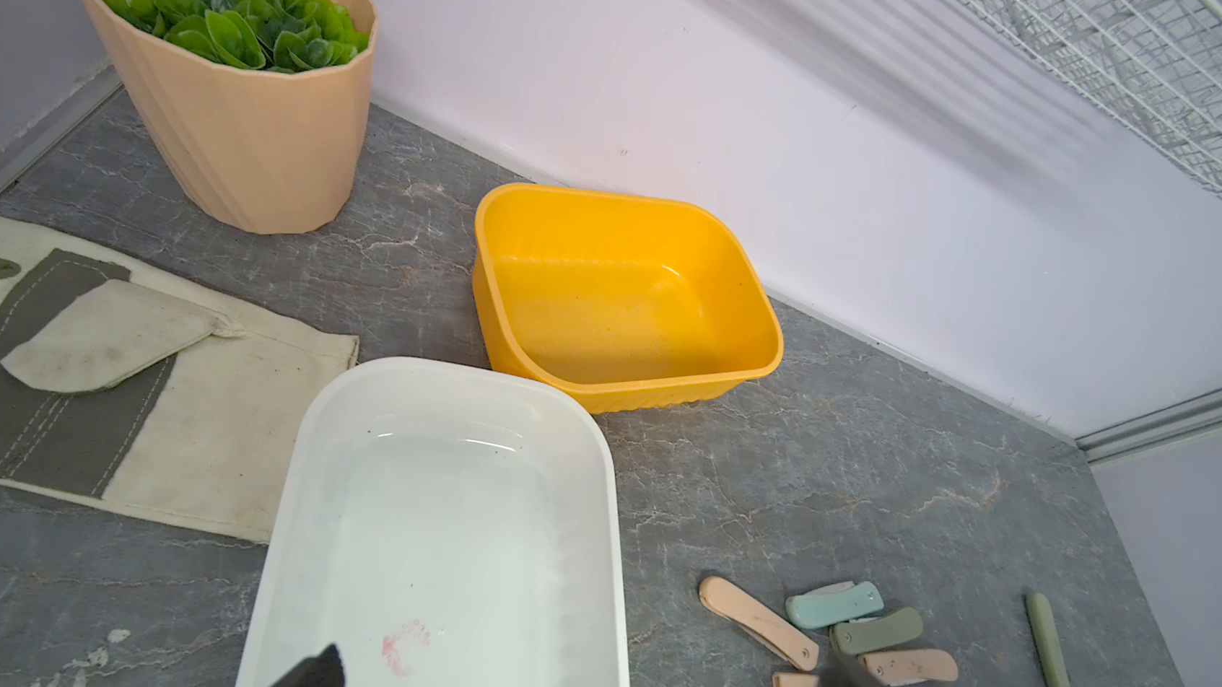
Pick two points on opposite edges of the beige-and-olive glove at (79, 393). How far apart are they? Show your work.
Physical size ≈ 13.2 cm
Opposite edges: (53, 496), (117, 251)
Size in pixels = √((117 - 53)² + (496 - 251)²) = 253 px
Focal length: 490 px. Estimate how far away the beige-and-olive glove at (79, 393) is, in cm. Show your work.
Distance from the camera = focal length × physical size / size in pixels = 490 × 13.2 / 253 = 25.6 cm
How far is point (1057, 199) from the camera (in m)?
0.45
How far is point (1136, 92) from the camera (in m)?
0.28
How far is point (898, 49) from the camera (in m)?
0.38
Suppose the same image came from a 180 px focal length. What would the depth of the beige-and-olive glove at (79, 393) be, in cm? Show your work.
Distance from the camera = focal length × physical size / size in pixels = 180 × 13.2 / 253 = 9.4 cm
